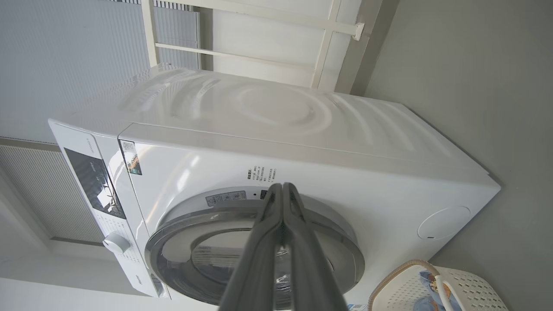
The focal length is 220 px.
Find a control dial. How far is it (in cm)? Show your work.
Position in the image: (116, 243)
Edge pixels: (108, 234), (125, 251)
Size in the image = √((125 - 108)² + (251 - 234)²) = 24 px
Real size ≈ 5.3 cm
Distance = focal length × real size / size in the image = 220 × 5.3 / 24 = 48.6 cm
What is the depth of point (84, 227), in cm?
182.7
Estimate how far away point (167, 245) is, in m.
0.390
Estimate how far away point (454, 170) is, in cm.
37.9
